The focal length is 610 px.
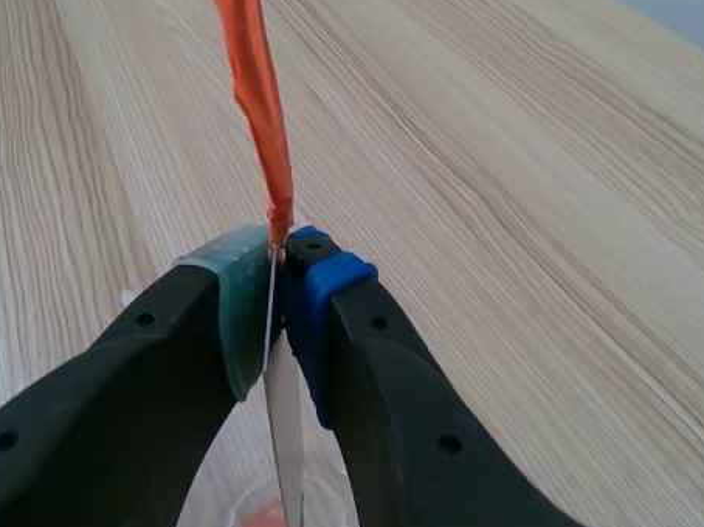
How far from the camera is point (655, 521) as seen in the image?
0.788 feet

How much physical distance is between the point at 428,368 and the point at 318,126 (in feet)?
1.12

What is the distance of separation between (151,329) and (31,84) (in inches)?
17.37

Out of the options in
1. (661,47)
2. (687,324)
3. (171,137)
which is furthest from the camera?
(661,47)

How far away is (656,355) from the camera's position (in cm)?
28.4

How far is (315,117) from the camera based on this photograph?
41.0cm

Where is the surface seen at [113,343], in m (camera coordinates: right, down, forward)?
(-0.032, 0.011, 0.081)

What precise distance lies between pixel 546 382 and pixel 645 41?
30.4 centimetres

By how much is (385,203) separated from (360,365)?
0.28 meters

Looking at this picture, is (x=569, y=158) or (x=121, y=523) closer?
(x=121, y=523)

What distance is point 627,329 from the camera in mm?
294

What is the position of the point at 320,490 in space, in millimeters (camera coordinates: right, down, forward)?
(-13, 93, 253)

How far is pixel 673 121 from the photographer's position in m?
0.39

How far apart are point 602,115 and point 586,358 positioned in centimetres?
18.6

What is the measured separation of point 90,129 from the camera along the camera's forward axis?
407 mm

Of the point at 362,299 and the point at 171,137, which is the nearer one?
the point at 362,299

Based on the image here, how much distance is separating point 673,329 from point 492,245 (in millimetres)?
96

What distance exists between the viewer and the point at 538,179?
0.36 m

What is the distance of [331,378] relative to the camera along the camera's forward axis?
103 millimetres

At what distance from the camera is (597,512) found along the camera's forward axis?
24.4cm

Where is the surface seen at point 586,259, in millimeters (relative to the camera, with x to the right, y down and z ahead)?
(123, -2, 321)

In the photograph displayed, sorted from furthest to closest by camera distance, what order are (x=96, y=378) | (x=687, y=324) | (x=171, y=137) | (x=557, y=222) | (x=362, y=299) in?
1. (x=171, y=137)
2. (x=557, y=222)
3. (x=687, y=324)
4. (x=362, y=299)
5. (x=96, y=378)

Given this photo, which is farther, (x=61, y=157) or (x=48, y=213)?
(x=61, y=157)
